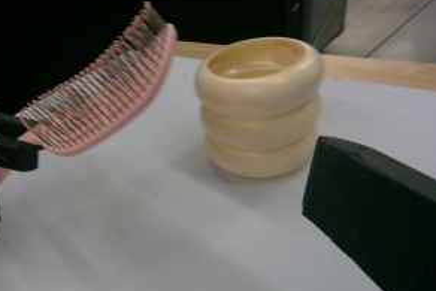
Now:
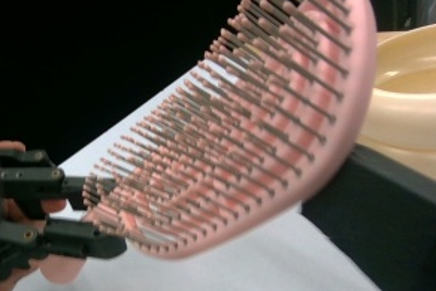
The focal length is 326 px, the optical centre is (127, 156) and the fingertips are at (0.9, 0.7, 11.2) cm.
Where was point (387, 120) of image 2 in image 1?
[222, 97]
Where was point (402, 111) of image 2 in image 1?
[230, 90]
